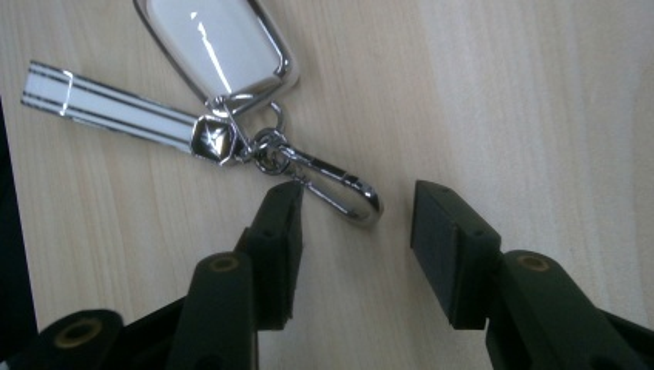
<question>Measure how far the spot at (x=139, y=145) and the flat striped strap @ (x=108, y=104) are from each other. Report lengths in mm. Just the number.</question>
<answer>22</answer>
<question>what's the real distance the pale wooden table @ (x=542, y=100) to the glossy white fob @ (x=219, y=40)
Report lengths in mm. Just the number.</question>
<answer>113</answer>
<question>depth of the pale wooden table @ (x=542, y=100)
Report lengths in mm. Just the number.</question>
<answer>111</answer>
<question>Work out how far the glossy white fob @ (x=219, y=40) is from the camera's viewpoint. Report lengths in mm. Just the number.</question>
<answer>119</answer>
